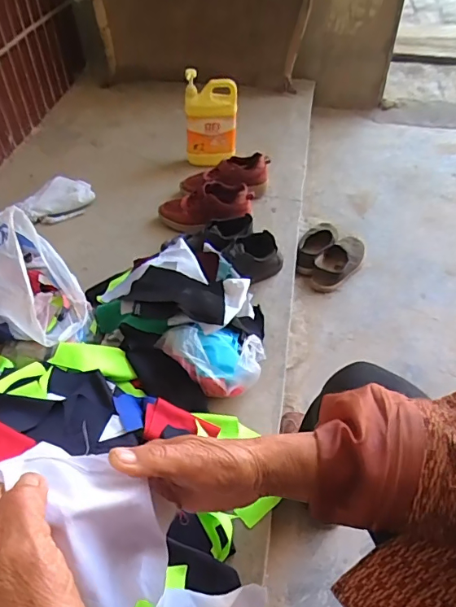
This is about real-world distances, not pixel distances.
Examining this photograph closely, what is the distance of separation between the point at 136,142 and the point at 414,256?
877mm

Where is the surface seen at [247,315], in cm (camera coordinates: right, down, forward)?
(4.0, 3.1, 97.7)

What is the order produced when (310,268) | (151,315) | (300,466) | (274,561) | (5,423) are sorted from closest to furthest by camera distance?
1. (300,466)
2. (5,423)
3. (274,561)
4. (151,315)
5. (310,268)

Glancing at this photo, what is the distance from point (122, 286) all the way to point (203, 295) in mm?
202

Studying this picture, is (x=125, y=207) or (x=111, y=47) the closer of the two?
(x=125, y=207)

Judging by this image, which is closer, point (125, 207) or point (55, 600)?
point (55, 600)

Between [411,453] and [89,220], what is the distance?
107.1 centimetres

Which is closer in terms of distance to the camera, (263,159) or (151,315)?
(151,315)

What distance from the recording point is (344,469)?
32.7cm

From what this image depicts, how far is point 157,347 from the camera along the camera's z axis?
2.805 feet

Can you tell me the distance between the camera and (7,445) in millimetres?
559

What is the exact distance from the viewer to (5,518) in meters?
0.202

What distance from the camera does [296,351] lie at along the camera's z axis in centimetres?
106.0

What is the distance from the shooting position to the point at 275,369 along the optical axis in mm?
916

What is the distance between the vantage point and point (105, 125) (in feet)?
5.138

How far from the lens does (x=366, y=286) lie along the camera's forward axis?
1241mm

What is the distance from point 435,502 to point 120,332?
2.111ft

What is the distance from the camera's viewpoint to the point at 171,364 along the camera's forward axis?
0.853 meters

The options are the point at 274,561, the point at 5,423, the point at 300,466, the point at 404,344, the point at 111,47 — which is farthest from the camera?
the point at 111,47

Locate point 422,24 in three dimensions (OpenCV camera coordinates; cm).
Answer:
(90.0, -128.0, 246.8)

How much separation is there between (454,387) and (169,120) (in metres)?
1.156

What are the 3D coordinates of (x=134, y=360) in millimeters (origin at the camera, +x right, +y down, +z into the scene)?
(-173, 108, 844)

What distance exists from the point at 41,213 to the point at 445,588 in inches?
46.55
